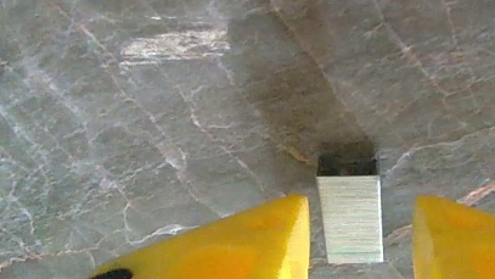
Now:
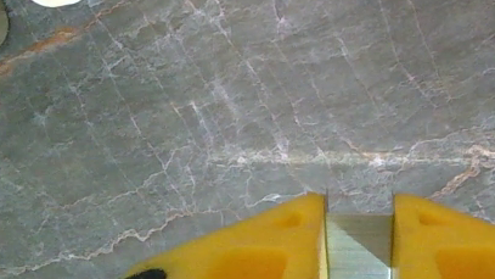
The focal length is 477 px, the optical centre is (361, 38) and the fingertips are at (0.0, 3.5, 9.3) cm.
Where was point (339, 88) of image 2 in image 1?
[269, 69]
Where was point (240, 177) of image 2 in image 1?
[109, 206]
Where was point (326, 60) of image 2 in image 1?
[241, 20]
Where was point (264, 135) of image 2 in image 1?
[140, 147]
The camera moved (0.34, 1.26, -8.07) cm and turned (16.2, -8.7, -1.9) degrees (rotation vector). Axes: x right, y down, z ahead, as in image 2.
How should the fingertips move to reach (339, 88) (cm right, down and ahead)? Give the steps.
Match in image 1: (269, 69)
Lens distortion: small
With the camera's turn undone = (269, 69) rotated by (-16.2, 8.7, 1.9) degrees = (336, 207)
Disparity in y = 207 - 88 = 119 px
Pixels from centre = 207 - 38 = 169 px
Depth = (focal length * move down - pixels from centre * move ahead) / disparity = (477 * 1.26 - 169 * (-8.07)) / 119 = (601.02 - (-1363.83)) / 119 = 1964.85 / 119 = 16.5 cm
Right of the camera = (x - centre x) * depth / focal length = (339 - 361) * 16.5 / 477 = -0.8 cm
Down from the camera = (y - centre y) * depth / focal length = (88 - 38) * 16.5 / 477 = 1.7 cm
Offset = (right, down, depth) - fingertips = (-0.8, 1.7, 16.5) - (0.0, 3.5, 9.3) = (-0.8, -1.8, 7.2) cm
If I closed now, would that point be between the fingertips? no
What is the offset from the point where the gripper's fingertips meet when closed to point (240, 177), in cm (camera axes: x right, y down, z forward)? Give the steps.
Match in image 1: (109, 206)
Lens distortion: small
With the camera's turn undone = (109, 206) rotated by (-16.2, 8.7, 1.9) degrees = (158, 351)
Disparity in y = 351 - 177 = 174 px
Pixels from centre = 351 - 38 = 313 px
Depth = (focal length * move down - pixels from centre * move ahead) / disparity = (477 * 1.26 - 313 * (-8.07)) / 174 = (601.02 - (-2525.91)) / 174 = 3126.93 / 174 = 18.0 cm
Right of the camera = (x - centre x) * depth / focal length = (240 - 361) * 18.0 / 477 = -4.6 cm
Down from the camera = (y - centre y) * depth / focal length = (177 - 38) * 18.0 / 477 = 5.2 cm
Offset = (right, down, depth) - fingertips = (-4.6, 5.2, 18.0) - (0.0, 3.5, 9.3) = (-4.6, 1.7, 8.7) cm
If I closed now, would that point be between the fingertips? no
